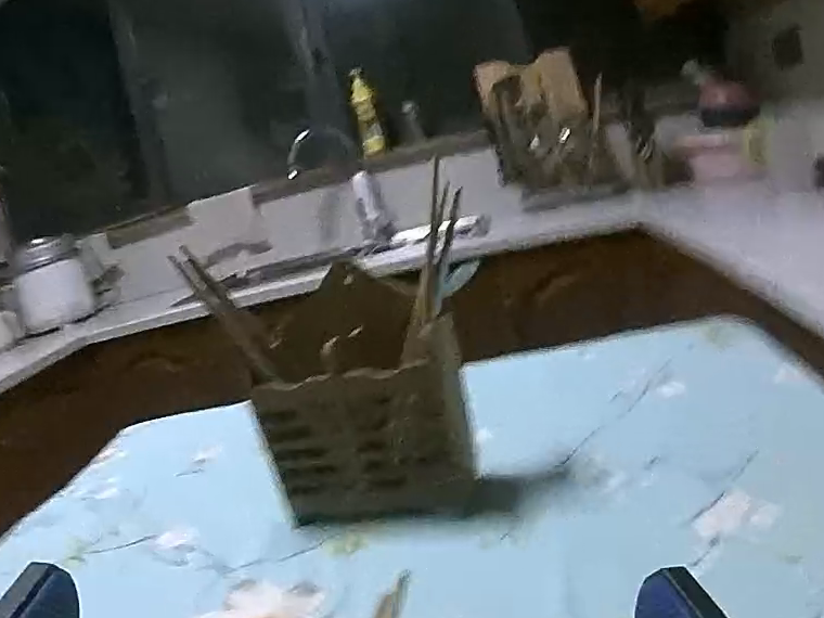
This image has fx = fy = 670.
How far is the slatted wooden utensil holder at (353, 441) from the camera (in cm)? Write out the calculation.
Real size ~ 15.2 cm
Edge pixels: (276, 473), (466, 403)
Size in pixels = sqrt((466 - 276)**2 + (473 - 403)**2) = 202 px
Distance from the camera = focal length * real size / size in pixels = 670 * 15.2 / 202 = 50.4 cm
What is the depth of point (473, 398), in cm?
67.0
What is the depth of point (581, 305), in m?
1.415
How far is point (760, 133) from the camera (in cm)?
108.3
